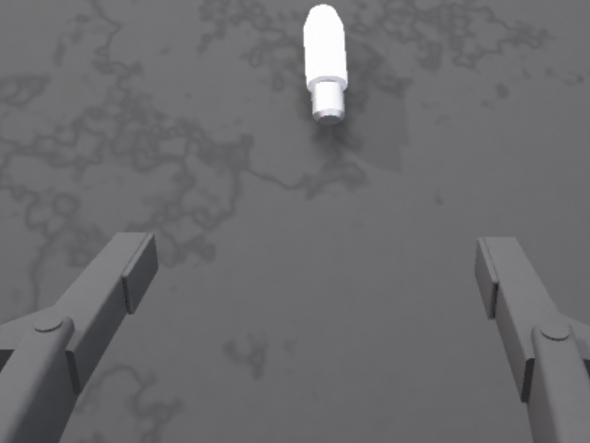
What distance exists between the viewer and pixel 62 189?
23.6cm

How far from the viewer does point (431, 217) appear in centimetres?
24.1

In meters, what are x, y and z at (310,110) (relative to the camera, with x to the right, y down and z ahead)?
(0.006, -0.041, 0.252)

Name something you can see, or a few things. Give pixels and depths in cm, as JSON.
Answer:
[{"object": "plug", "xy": [326, 65], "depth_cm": 24.1}]

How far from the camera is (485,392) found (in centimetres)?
22.2

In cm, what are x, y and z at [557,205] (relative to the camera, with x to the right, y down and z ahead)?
(9.7, -0.6, 24.5)

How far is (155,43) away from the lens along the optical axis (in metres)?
0.257

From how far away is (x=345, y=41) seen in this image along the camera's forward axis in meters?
0.262

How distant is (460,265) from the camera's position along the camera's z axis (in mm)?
236

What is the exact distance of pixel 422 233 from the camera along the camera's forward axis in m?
0.239

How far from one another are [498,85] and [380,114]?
0.050 m

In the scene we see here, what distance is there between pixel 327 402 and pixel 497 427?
0.056m

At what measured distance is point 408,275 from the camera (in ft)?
0.767
